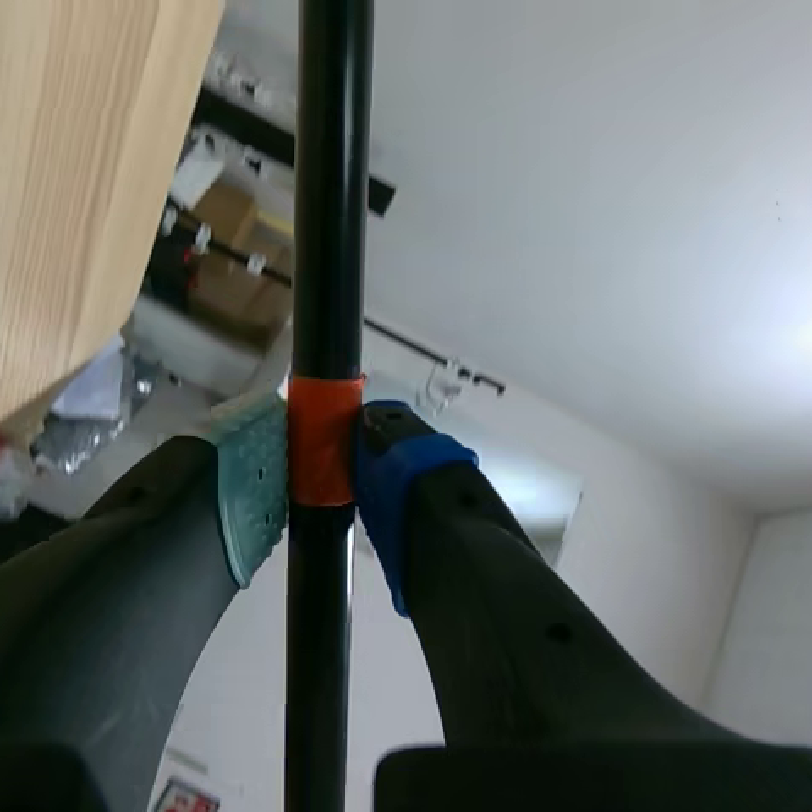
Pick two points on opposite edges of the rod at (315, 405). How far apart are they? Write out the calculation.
Physical size ≈ 1.2 cm
Edge pixels: (289, 405), (357, 406)
Size in the image = √((357 - 289)² + (406 - 405)²) = 68 px
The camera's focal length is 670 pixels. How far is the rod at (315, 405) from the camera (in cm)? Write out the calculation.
Distance from the camera = focal length · physical size / size in the image = 670 · 1.2 / 68 = 11.8 cm
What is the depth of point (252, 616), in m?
2.141
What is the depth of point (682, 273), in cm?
170.1
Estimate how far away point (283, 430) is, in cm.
11.8
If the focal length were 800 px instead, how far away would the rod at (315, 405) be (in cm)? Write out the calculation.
Distance from the camera = focal length · physical size / size in the image = 800 · 1.2 / 68 = 14.1 cm
